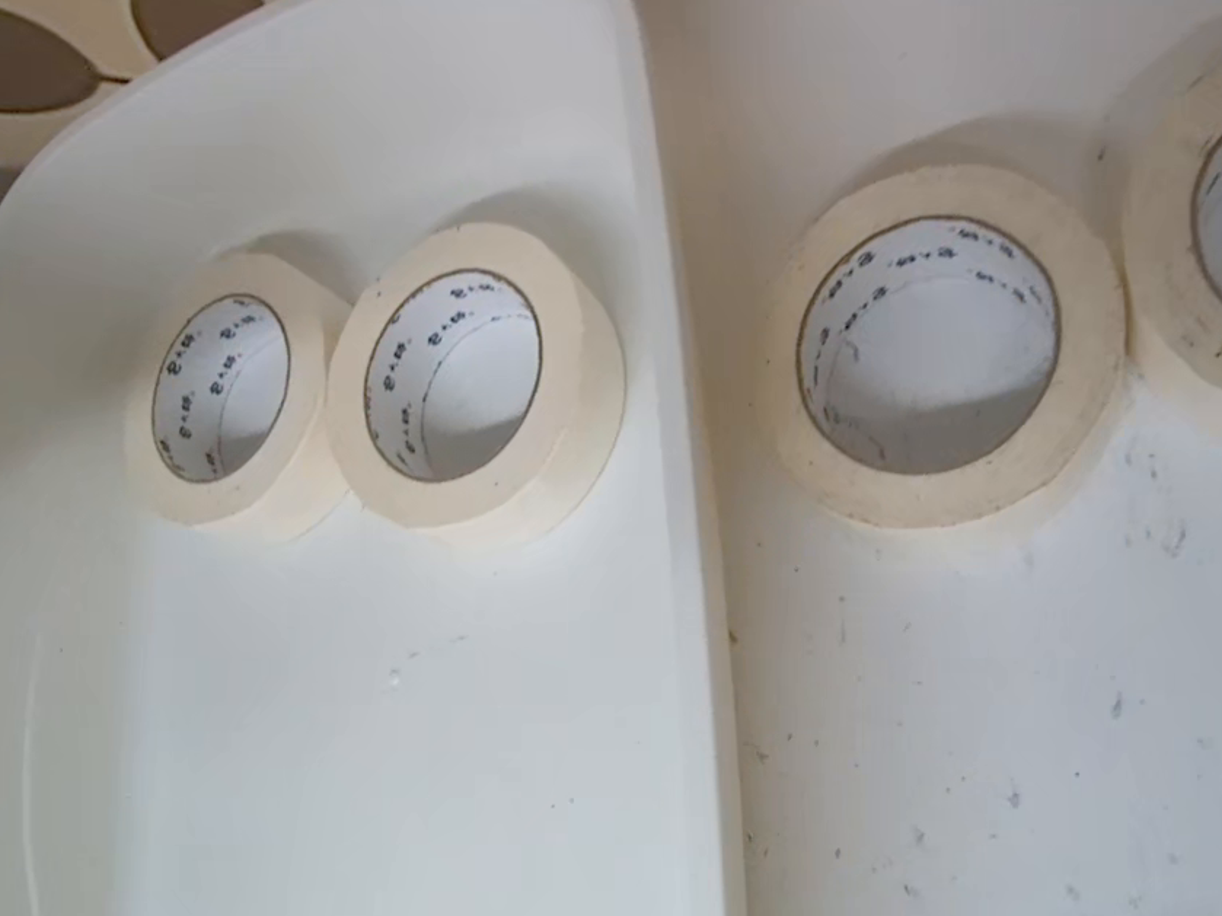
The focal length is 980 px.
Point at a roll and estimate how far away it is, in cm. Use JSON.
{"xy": [474, 354], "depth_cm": 41.5}
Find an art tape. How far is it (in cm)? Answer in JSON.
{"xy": [950, 329], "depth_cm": 34.0}
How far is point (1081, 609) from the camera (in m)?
0.306
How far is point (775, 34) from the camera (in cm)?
39.0
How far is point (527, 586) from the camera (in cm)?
38.5
